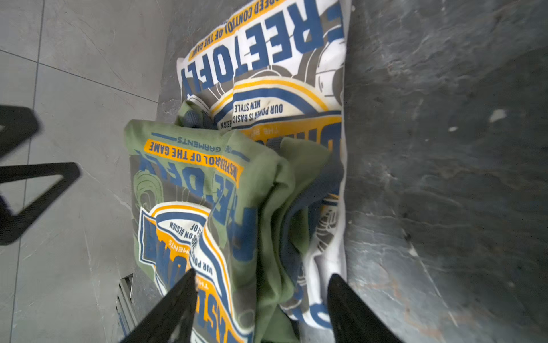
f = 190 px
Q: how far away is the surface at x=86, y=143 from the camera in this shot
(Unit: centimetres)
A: 40.7 centimetres
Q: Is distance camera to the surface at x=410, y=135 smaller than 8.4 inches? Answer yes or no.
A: yes
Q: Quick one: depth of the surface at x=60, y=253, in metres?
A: 0.413 metres
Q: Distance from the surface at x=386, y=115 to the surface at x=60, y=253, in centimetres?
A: 62.3 centimetres
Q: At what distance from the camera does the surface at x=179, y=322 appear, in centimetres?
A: 7.4 centimetres
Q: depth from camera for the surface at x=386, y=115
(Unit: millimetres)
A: 128 millimetres
